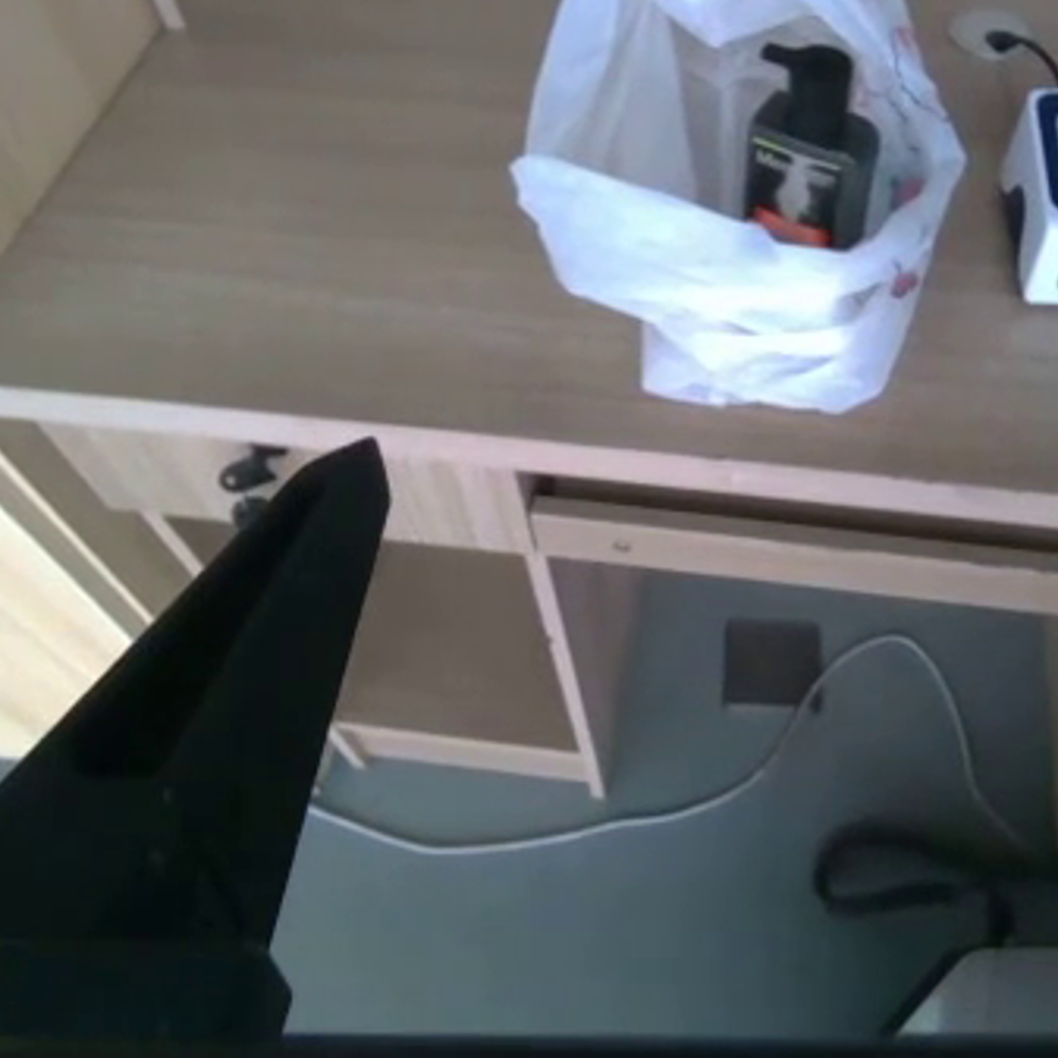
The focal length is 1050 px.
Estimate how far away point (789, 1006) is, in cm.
104.7
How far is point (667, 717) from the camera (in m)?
1.217
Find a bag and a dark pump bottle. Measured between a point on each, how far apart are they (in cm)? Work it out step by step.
Bag: pixel (777, 318), depth ≈ 47.3 cm
Dark pump bottle: pixel (811, 152), depth ≈ 52.0 cm
Gap in the image plane ≈ 9.5 cm
Depth gap = 52.0 - 47.3 = 4.7 cm
Distance = √(gap in the image plane² + depth gap²) = √(9.5² + 4.7²) = 10.6 cm
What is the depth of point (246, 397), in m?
0.555
